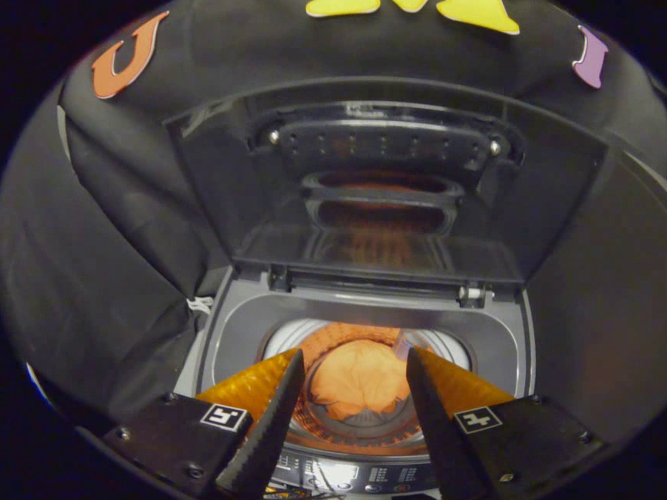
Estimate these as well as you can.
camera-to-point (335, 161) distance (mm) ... 154
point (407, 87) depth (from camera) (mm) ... 105
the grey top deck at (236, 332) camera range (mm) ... 246
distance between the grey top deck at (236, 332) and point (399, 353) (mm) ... 190
